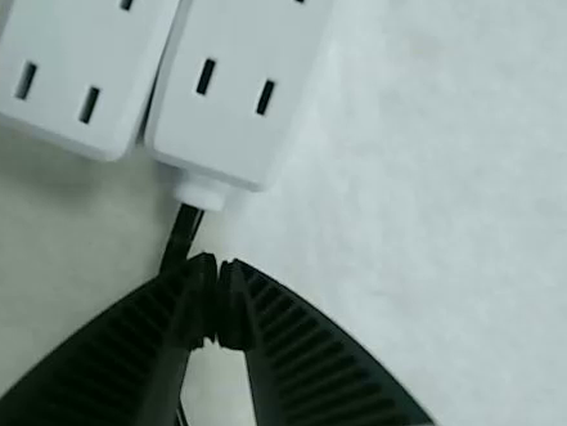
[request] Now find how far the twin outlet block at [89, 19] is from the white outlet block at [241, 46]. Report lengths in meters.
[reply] 0.028 meters
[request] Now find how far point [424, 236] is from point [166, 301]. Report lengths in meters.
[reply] 0.064 meters
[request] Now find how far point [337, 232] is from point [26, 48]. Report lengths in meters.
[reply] 0.078 meters
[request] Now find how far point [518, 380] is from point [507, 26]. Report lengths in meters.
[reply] 0.085 meters
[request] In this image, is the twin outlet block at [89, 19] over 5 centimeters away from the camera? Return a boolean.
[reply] true
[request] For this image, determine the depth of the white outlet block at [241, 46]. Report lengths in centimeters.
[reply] 10.8 centimeters
